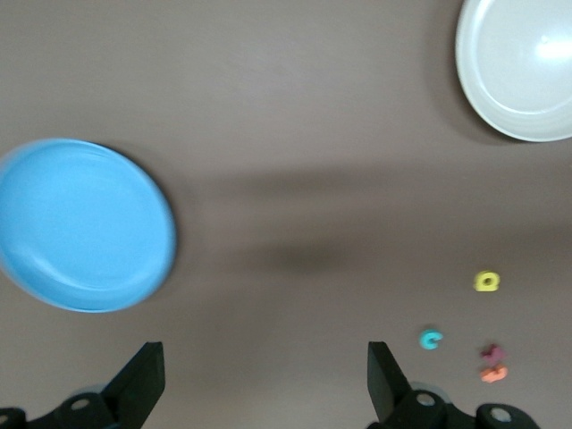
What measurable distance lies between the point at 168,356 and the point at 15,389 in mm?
214

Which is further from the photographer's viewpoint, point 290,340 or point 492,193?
point 290,340

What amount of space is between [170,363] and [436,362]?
351mm

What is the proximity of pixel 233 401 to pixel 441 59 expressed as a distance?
1.603 ft

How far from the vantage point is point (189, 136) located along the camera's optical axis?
1.227 feet

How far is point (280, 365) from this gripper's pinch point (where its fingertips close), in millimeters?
318

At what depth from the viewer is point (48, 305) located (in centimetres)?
42.7

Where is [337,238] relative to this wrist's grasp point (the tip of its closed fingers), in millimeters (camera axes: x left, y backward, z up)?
(-67, -243, 39)

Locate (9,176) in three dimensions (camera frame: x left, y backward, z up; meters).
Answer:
(0.295, -0.363, 0.044)

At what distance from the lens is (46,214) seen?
39.0 cm

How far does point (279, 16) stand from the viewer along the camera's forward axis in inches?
13.52

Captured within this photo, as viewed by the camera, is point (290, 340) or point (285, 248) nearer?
point (285, 248)

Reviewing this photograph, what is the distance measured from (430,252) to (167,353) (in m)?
0.355

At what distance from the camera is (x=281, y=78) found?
359 mm

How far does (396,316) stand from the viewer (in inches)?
17.20

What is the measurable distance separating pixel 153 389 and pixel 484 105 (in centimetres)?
38.3

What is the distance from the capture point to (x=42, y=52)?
0.350m

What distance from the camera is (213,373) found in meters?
0.456

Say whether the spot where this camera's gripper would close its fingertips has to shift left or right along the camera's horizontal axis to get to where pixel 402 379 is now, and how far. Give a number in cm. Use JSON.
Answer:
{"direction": "right", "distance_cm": 4.9}

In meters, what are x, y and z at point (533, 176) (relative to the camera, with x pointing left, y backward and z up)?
(-0.278, -0.390, 0.048)

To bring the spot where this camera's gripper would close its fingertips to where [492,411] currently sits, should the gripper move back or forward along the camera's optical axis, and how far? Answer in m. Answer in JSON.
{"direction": "back", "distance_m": 0.067}

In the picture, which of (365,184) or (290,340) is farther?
(290,340)

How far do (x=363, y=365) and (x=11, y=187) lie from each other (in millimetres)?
466

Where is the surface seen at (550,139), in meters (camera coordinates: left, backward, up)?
(-0.277, -0.364, 0.083)

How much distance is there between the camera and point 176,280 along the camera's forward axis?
0.419 meters
